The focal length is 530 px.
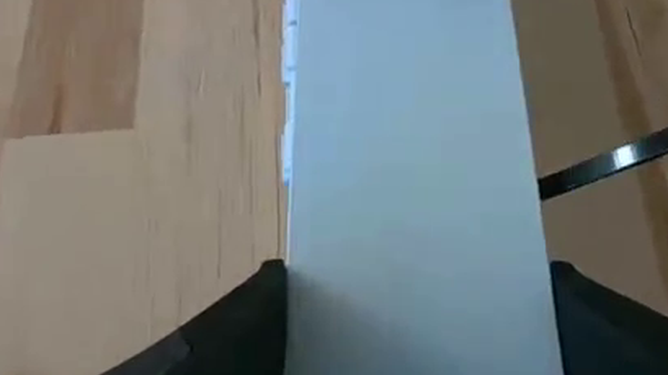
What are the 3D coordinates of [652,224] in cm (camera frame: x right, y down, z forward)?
(10.4, 1.2, 16.5)

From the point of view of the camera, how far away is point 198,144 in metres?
0.19

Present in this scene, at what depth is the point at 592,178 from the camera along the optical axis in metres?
0.17

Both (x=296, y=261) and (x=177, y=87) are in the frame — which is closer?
(x=296, y=261)

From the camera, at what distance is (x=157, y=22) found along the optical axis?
20.8 centimetres

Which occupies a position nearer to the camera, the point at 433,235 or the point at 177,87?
the point at 433,235

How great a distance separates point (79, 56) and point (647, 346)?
0.21 meters

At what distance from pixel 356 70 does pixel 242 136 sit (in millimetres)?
85

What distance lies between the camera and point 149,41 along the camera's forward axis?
0.20 meters

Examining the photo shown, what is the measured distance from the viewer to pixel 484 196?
0.10m

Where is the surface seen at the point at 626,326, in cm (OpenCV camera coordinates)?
(4.1, 2.0, 7.2)

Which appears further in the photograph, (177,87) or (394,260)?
(177,87)

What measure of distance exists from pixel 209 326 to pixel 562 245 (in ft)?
0.41

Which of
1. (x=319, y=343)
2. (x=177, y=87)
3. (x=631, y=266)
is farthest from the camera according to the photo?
(x=177, y=87)

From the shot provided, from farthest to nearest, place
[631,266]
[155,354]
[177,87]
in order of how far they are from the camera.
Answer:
[177,87] > [631,266] > [155,354]

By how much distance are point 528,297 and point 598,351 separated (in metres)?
0.02

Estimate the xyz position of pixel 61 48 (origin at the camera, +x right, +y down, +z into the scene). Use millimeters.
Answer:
(-103, -53, 206)

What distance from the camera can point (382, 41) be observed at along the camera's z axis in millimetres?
112

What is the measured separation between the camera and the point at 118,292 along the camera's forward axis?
168 mm

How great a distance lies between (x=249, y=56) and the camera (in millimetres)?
200

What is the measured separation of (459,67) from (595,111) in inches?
3.89

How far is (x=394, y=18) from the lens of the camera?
0.11 m
